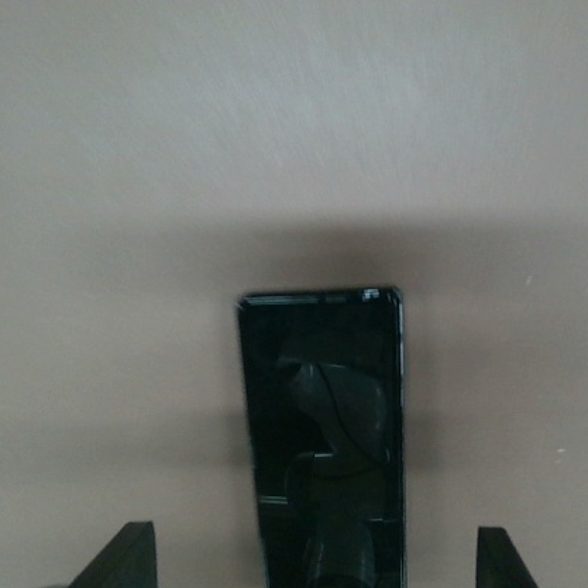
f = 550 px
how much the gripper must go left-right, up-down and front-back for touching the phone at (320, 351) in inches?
I can touch the phone with my fingertips by moving 0.2 inches to the left, 1.8 inches up and 3.2 inches forward.
